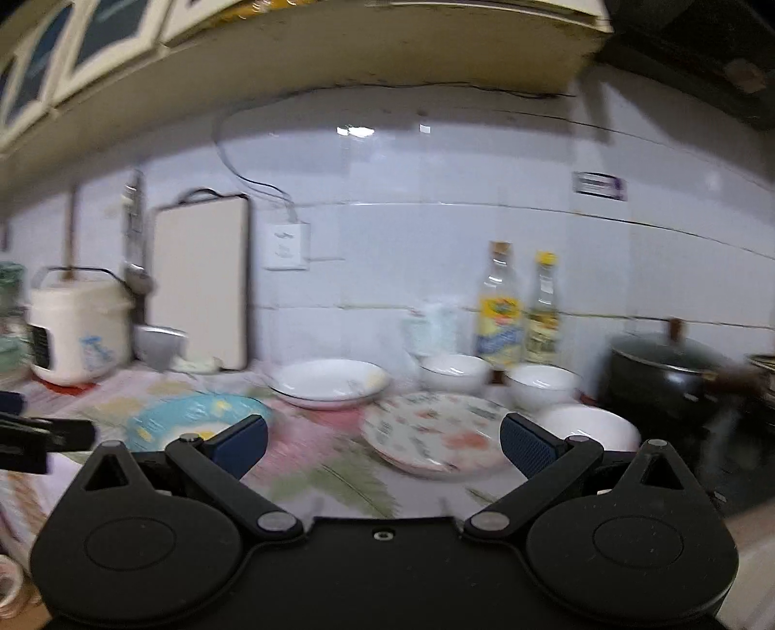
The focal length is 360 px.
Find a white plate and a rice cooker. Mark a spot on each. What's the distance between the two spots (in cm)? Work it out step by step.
White plate: pixel (321, 379), depth ≈ 66.8 cm
Rice cooker: pixel (79, 320), depth ≈ 54.2 cm
Gap in the image plane ≈ 51.5 cm
Depth gap = 66.8 - 54.2 = 12.6 cm
Distance = √(gap in the image plane² + depth gap²) = √(51.5² + 12.6²) = 53.0 cm
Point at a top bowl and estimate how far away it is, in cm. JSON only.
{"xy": [536, 388], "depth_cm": 48.2}
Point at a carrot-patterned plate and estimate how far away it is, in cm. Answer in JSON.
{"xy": [429, 434], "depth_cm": 46.5}
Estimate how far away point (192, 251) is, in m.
0.70
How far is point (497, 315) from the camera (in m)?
0.63
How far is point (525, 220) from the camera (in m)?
0.65
